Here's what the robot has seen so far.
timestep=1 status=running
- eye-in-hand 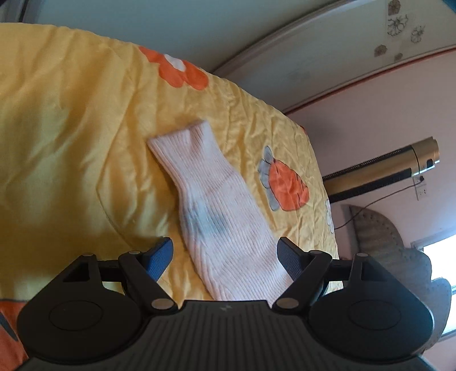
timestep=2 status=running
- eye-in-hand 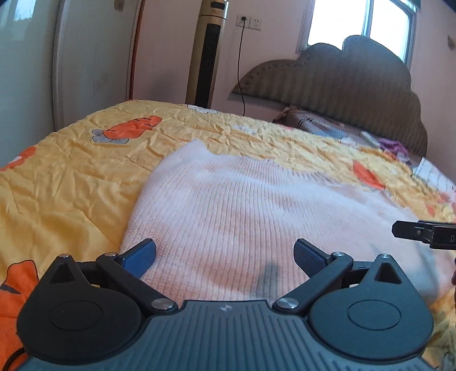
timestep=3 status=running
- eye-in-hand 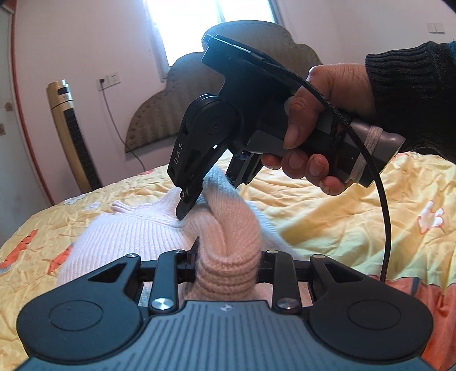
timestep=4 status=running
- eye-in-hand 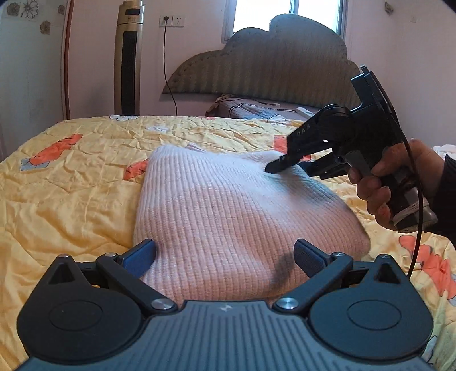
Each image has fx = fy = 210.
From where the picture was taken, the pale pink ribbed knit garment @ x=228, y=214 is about 0.166 m away.
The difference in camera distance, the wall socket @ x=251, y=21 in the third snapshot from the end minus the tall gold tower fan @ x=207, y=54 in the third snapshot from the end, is 0.251 m.
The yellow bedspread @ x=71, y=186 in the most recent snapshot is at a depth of 0.274 m.
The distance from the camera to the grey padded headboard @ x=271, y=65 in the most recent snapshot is 1.338 m.
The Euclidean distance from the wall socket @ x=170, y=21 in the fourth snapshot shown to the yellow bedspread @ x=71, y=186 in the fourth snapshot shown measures 1.337 m.
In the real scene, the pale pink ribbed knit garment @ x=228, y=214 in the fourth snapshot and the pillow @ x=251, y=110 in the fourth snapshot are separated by 0.988 m, point to point.
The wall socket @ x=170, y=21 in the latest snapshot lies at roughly 1.037 m from the camera.
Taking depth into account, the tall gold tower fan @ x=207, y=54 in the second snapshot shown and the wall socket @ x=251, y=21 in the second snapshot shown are 0.606 m apart.
